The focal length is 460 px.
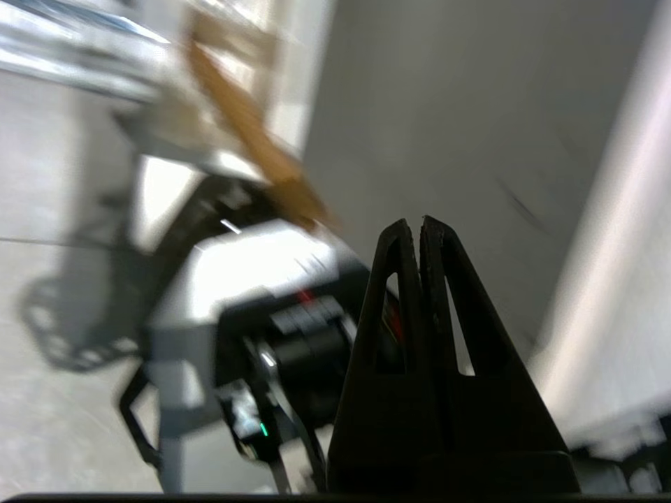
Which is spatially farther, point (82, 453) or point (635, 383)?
point (635, 383)

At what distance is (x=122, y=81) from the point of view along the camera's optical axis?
734 millimetres

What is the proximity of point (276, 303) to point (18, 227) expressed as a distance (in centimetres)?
42.1

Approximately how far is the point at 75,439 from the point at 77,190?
1.575 ft

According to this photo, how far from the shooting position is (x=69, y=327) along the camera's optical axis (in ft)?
2.677

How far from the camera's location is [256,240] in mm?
655

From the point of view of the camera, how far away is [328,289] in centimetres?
69.9

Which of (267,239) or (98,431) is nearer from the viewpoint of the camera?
(267,239)

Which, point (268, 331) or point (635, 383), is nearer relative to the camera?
point (268, 331)

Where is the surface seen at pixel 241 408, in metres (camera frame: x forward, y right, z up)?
(0.735, -0.149, -0.250)

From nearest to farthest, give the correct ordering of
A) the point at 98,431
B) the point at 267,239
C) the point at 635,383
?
1. the point at 267,239
2. the point at 98,431
3. the point at 635,383

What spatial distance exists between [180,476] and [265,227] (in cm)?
40.5

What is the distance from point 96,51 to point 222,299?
0.417 m

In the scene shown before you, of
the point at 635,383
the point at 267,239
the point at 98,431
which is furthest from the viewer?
the point at 635,383

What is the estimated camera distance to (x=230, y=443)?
0.729 meters

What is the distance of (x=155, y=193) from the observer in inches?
31.08

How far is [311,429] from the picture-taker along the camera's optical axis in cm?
77.3

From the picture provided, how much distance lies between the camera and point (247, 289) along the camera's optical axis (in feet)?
2.150

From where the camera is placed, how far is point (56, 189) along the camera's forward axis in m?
0.741

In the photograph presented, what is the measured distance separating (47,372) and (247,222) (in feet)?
1.419

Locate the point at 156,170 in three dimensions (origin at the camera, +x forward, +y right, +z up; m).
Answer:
(0.776, -0.293, 0.132)

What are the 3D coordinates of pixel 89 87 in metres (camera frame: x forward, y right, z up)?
(0.721, -0.370, 0.247)

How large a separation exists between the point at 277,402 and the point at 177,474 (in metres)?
0.180
